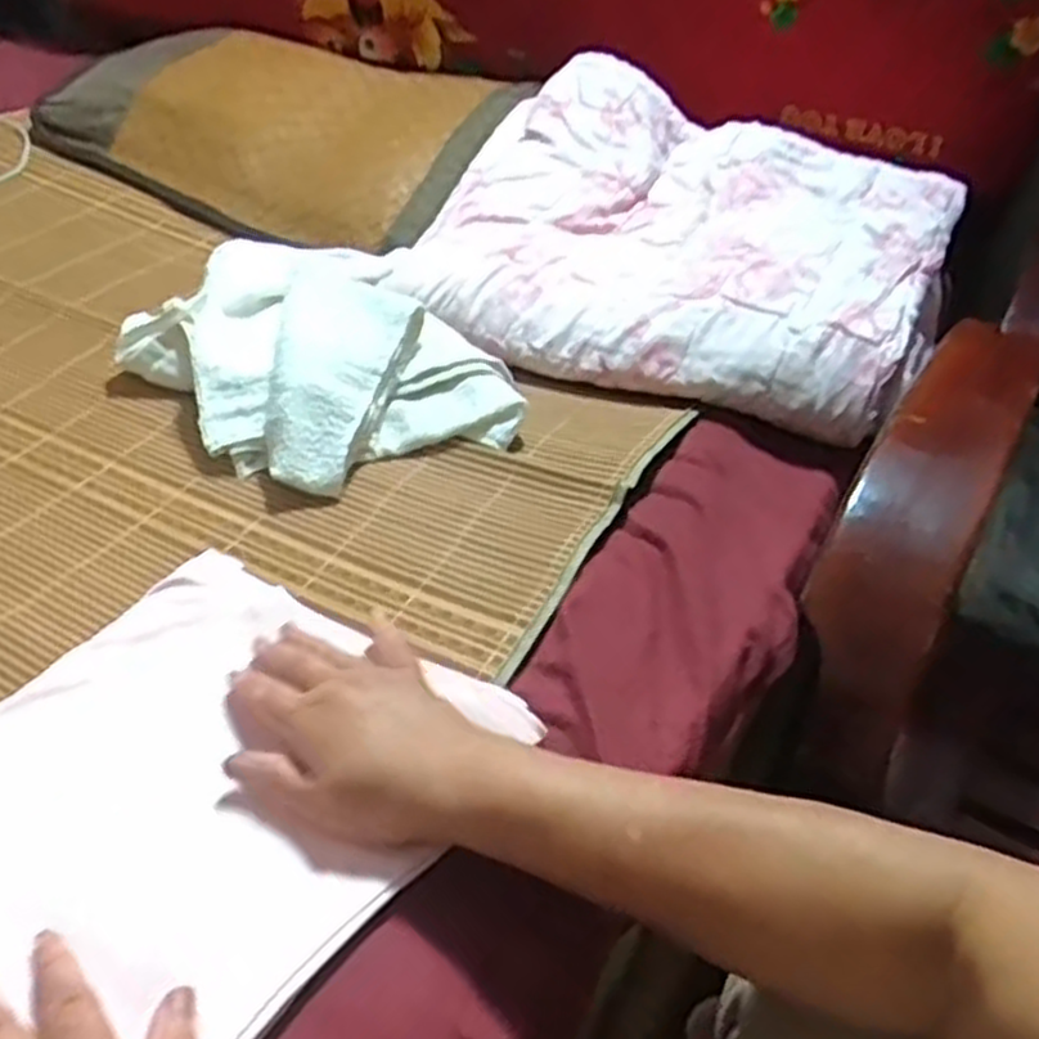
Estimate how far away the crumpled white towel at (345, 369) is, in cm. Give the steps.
Edge pixels: (119, 369), (508, 369)
Actual size ≈ 30.0 cm
Apparent size = 508 − 119 = 389 px
Focal length ≈ 1000 px
Depth = focal length × actual size / apparent size = 1000 × 30.0 / 389 = 77.1 cm
